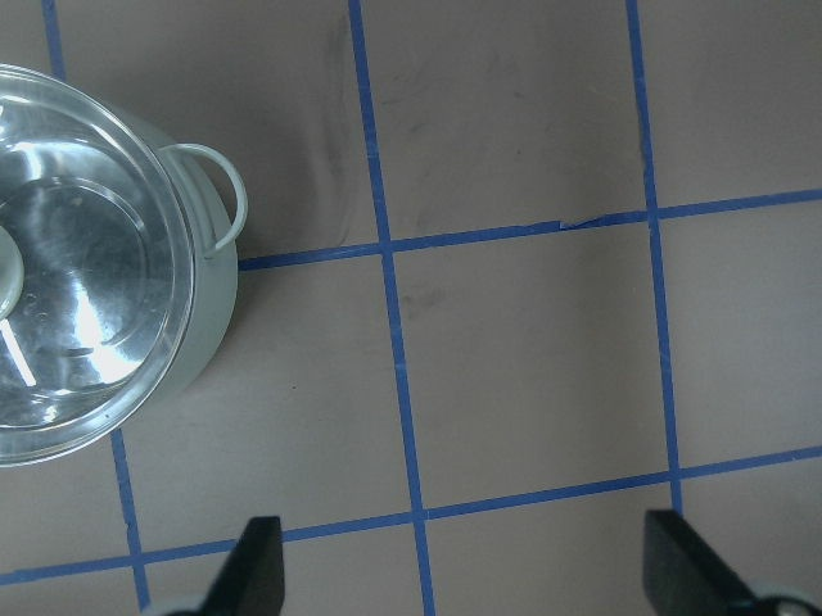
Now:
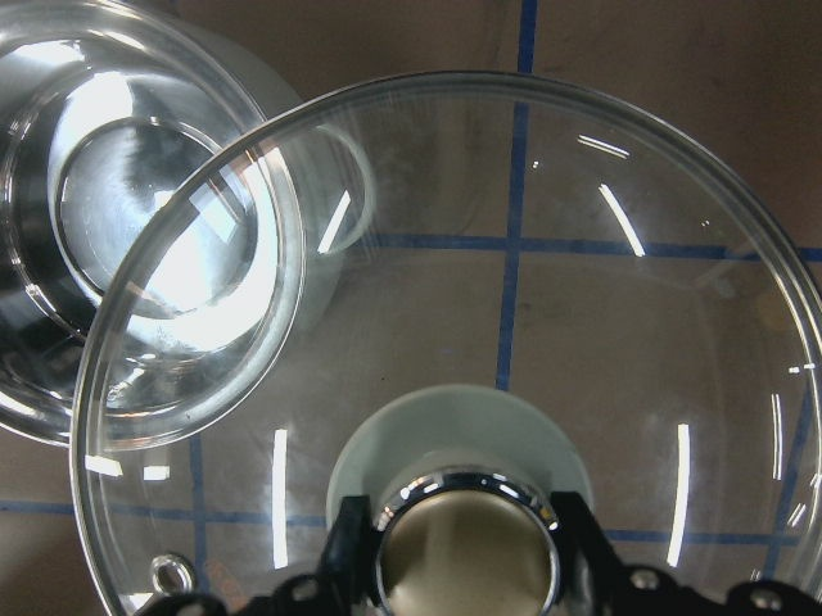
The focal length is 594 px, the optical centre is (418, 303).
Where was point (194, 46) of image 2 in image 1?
[80, 97]
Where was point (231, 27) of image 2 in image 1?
[119, 103]
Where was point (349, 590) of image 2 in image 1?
on the gripper
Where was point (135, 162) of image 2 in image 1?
[42, 219]
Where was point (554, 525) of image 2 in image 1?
moved
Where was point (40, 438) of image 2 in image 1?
out of view
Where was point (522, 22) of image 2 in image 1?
[357, 70]
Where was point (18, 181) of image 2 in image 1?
out of view
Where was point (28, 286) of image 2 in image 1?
out of view
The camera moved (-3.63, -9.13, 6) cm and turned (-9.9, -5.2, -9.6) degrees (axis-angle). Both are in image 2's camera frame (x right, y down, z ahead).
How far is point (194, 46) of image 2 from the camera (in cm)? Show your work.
Same point in image 1: (80, 97)
Lens distortion: small
Corrected for the turn = (80, 97) rotated by (9.9, 5.2, 9.6) degrees = (171, -67)
Parallax in y = -67 - 46 = -113 px
Pixels from centre = -67 - 303 = -370 px
Depth = (focal length * move down - pixels from centre * move ahead) / parallax = (594 * (-9.13) - (-370) * 6) / (-113) = (-5423.22 - (-2220)) / (-113) = -3203.22 / (-113) = 28.3 cm
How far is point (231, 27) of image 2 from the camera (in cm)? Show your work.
Same point in image 1: (119, 103)
Lens distortion: small
Corrected for the turn = (119, 103) rotated by (9.9, 5.2, 9.6) degrees = (209, -55)
Parallax in y = -55 - 27 = -82 px
Pixels from centre = -55 - 303 = -358 px
Depth = (focal length * move down - pixels from centre * move ahead) / parallax = (594 * (-9.13) - (-358) * 6) / (-82) = (-5423.22 - (-2148)) / (-82) = -3275.22 / (-82) = 39.9 cm
